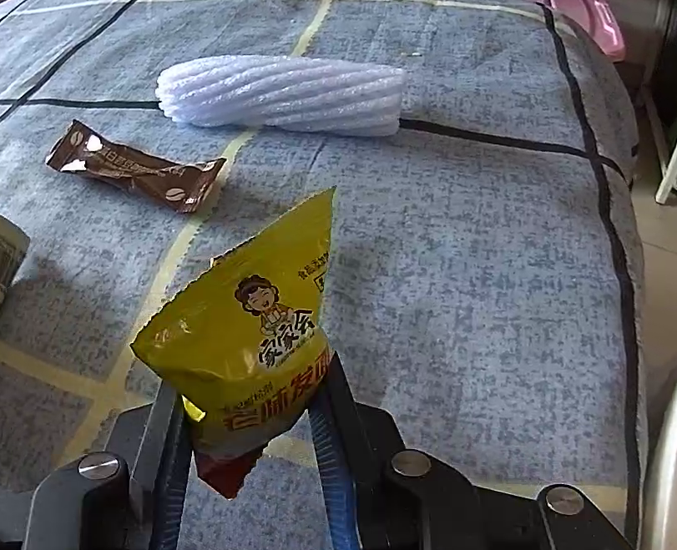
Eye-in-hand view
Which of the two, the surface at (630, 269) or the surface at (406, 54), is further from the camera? surface at (406, 54)
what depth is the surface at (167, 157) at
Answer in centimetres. 20.9
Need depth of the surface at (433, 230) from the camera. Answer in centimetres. 18.2
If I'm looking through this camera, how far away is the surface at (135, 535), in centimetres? 6.5
